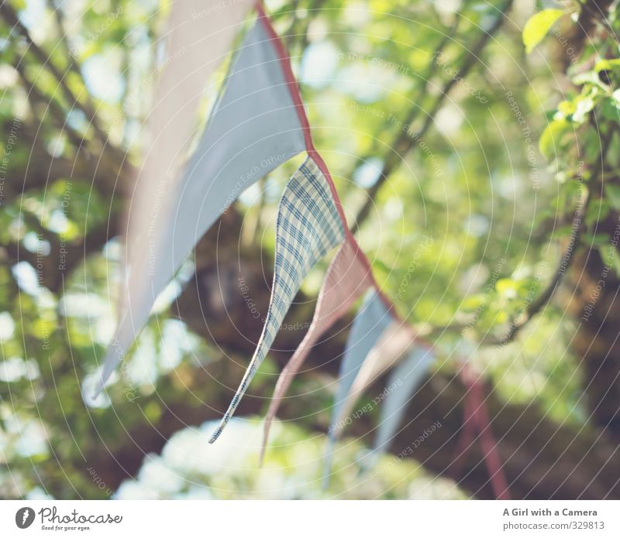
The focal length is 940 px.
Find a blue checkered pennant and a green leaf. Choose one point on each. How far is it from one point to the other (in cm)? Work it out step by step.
Blue checkered pennant: pixel (293, 257), depth ~ 72.7 cm
Green leaf: pixel (539, 27), depth ~ 75.9 cm
Difference in the image plane ~ 27.1 cm
Depth difference = 75.9 - 72.7 = 3.2 cm
Distance = sqrt(difference in the image plane**2 + depth difference**2) = sqrt(27.1**2 + 3.2**2) = 27.3 cm
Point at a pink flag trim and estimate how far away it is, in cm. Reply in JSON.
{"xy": [324, 316], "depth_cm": 79.7}
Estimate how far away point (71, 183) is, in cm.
108.3
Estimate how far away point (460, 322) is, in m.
1.06
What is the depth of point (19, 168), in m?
1.08
